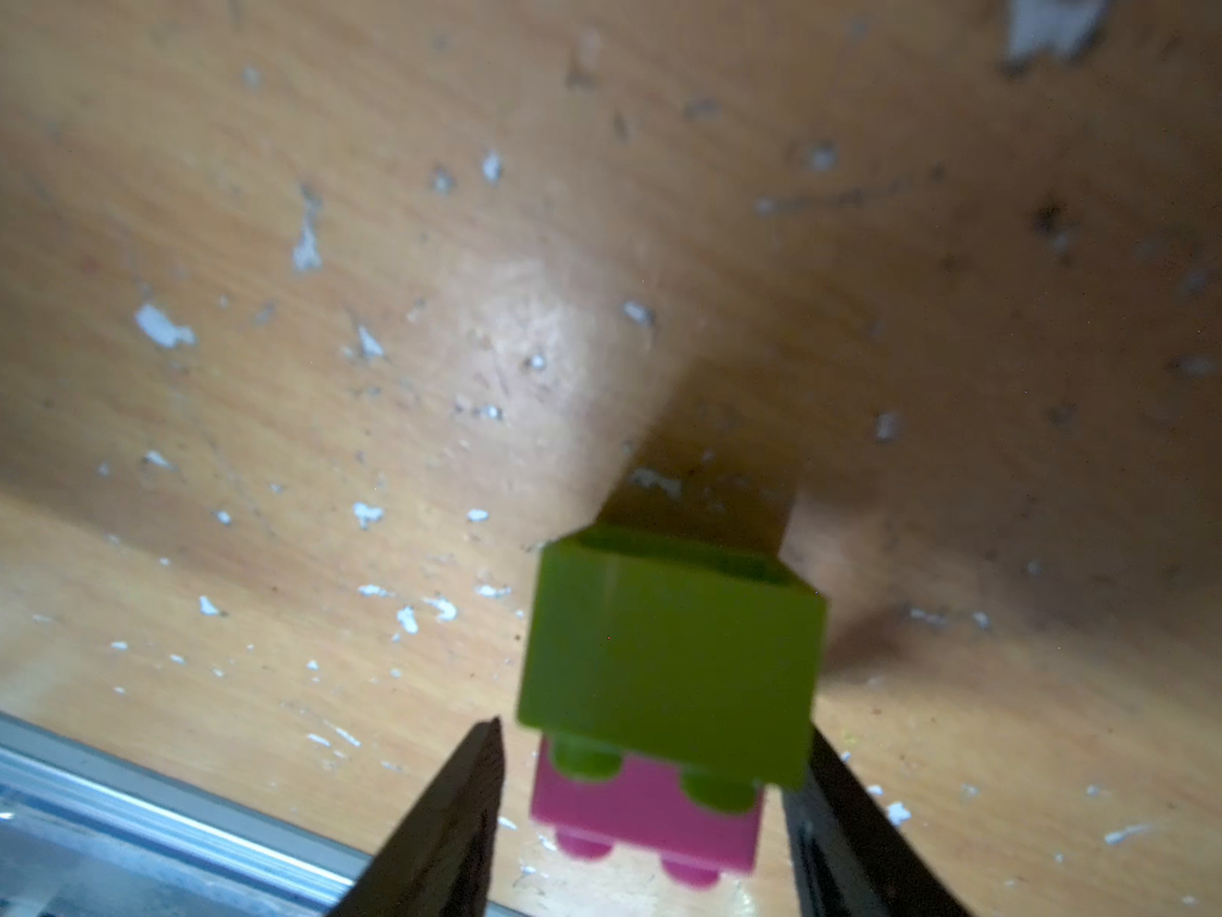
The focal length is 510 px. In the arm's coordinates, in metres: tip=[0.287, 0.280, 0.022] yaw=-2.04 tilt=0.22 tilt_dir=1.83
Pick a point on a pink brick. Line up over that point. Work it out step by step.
Pink brick: pixel (647, 819)
Going straight down, the gripper lands at: (628, 747)
Error right in the picture ≈ 0.005 m
Error up in the picture ≈ 0.016 m, after correcting for the viewing angle (in raw pixels, the point is below the landing spot)
Picture right, in the arm's axes = (cos(yaw), sin(yaw)) = (cos(-2.04), sin(-2.04)) = (-0.452, -0.892)
Picture up, in the arm's axes = (-sin(yaw), cos(yaw)) = (0.892, -0.452)
Move = error right * picture right + error up * picture up = 0.005 * (-0.452, -0.892) + 0.016 * (0.892, -0.452) = (0.012, -0.012) m
New position = tip + move = (0.287, 0.280) + (0.012, -0.012) = (0.299, 0.268) m
Distance to move = sqrt(0.012^2 + (-0.012)^2) = 0.017 m
Lined up before the move (within 0.02 m)? 0.017 < 0.02, so yes
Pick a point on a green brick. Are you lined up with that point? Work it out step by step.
Green brick: pixel (666, 659)
Going straight down, the gripper lands at: (628, 747)
Error right in the picture ≈ 0.006 m
Error up in the picture ≈ 0.040 m
Picture right, in the arm's axes = (cos(yaw), sin(yaw)) = (cos(-2.04), sin(-2.04)) = (-0.452, -0.892)
Picture up, in the arm's axes = (-sin(yaw), cos(yaw)) = (0.892, -0.452)
Move = error right * picture right + error up * picture up = 0.006 * (-0.452, -0.892) + 0.040 * (0.892, -0.452) = (0.033, -0.023) m
New position = tip + move = (0.287, 0.280) + (0.033, -0.023) = (0.320, 0.257) m
Distance to move = sqrt(0.033^2 + (-0.023)^2) = 0.040 m
Lined up (within 0.02 m)? 0.040 >= 0.02, so no
